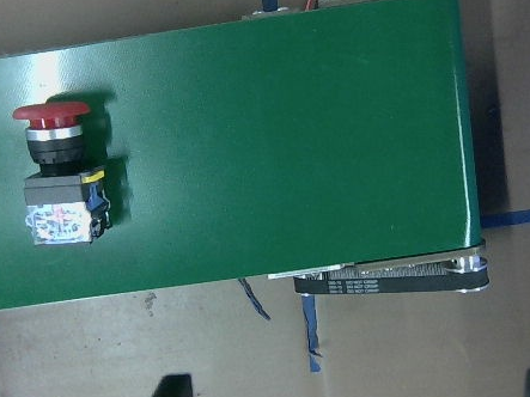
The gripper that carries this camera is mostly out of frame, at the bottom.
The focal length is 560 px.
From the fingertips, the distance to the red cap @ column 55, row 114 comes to 234 mm.
